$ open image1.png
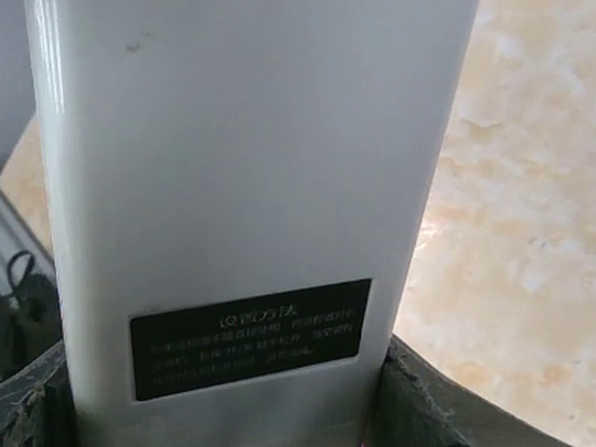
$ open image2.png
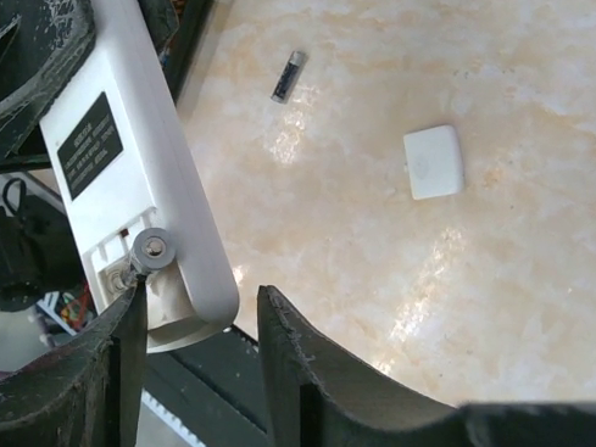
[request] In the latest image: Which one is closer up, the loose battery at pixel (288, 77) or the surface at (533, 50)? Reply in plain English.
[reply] The surface at (533, 50) is closest.
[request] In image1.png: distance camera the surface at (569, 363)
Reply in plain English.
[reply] Roughly 14.5 in.
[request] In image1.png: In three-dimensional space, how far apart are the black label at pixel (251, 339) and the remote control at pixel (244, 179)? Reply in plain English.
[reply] I'd say 1.1 in.
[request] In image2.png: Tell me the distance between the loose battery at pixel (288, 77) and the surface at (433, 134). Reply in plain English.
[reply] It comes to 4.9 in.
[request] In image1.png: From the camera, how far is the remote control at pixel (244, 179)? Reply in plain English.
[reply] The remote control at pixel (244, 179) sits about 3.3 in away.
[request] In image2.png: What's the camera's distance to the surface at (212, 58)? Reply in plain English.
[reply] The depth is 18.5 in.
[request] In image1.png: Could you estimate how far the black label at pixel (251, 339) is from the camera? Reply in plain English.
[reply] Approximately 3.9 in.
